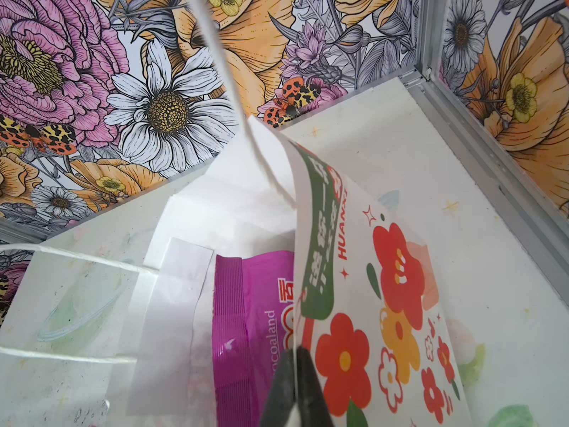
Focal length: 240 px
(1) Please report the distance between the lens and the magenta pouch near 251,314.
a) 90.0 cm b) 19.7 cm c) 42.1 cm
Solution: b
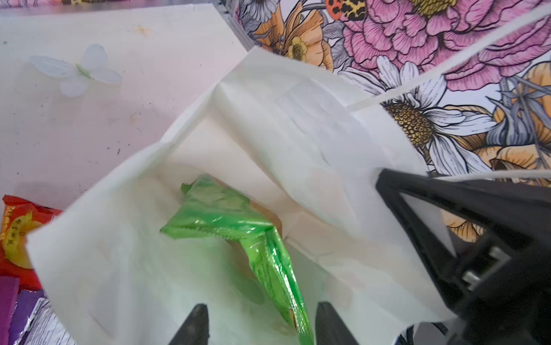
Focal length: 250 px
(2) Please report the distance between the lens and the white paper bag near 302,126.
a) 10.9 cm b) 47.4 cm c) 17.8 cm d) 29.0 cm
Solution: c
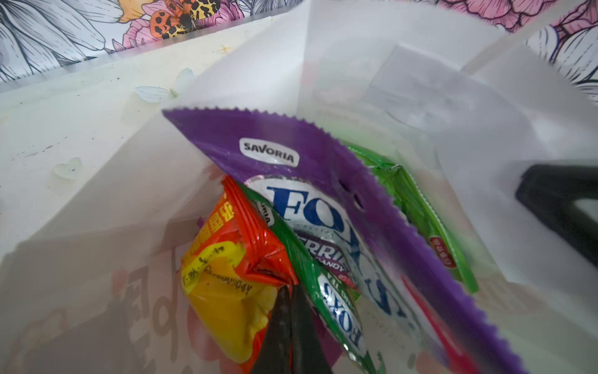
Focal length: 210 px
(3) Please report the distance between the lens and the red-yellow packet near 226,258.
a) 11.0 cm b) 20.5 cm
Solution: a
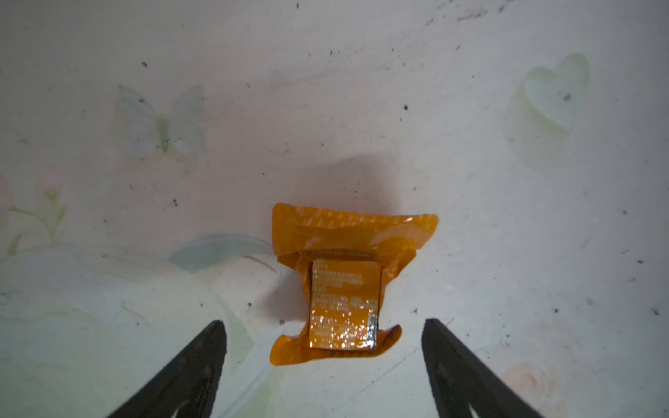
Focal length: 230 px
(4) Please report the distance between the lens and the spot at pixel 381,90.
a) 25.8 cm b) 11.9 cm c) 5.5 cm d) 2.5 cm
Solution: b
